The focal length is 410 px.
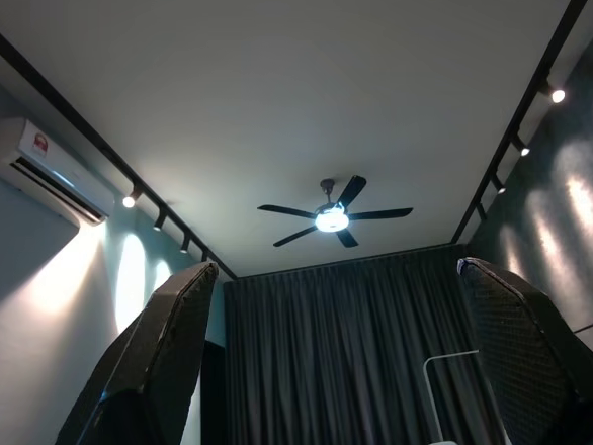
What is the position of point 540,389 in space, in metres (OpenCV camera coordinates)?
(0.044, 0.030, 0.073)

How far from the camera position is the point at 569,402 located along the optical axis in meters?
0.066

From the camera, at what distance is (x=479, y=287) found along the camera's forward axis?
10.1 cm

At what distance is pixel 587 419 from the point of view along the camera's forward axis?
65 mm

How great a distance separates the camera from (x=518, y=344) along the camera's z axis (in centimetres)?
8.1

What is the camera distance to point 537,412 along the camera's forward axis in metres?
0.074

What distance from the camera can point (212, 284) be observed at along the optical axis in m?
0.109

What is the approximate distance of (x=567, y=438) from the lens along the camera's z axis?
0.068 metres

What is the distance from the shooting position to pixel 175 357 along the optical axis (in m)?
0.079

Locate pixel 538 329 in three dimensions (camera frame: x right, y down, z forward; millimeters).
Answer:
(46, 20, 76)

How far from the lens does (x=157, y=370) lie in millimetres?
72
